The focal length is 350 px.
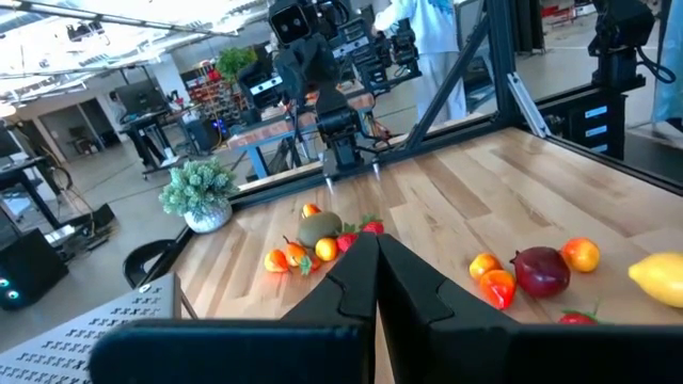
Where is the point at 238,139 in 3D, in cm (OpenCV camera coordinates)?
(-54.7, -28.9, 179.9)

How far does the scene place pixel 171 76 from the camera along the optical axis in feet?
15.072

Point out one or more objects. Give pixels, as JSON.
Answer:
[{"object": "fruits", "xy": [371, 226]}]

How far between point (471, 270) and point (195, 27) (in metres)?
4.943

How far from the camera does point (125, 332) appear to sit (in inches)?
1.35

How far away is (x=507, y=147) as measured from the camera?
2.185 ft

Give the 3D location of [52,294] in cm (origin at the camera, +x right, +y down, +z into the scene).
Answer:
(-251.0, 86.7, 294.9)

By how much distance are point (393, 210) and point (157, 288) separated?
0.386 meters

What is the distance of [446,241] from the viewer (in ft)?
1.507

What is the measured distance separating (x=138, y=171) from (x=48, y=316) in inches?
112.23

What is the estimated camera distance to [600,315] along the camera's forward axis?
294mm

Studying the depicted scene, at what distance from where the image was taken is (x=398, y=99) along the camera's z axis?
4.005m

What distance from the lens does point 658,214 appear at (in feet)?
1.247

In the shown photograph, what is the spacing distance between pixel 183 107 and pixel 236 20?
1339 mm

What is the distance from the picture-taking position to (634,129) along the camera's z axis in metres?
2.473

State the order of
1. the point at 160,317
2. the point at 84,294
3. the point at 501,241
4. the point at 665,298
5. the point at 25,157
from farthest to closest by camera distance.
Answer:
the point at 25,157, the point at 84,294, the point at 501,241, the point at 665,298, the point at 160,317

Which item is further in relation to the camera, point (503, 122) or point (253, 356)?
point (503, 122)

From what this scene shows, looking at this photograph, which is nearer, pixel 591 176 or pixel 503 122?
pixel 591 176
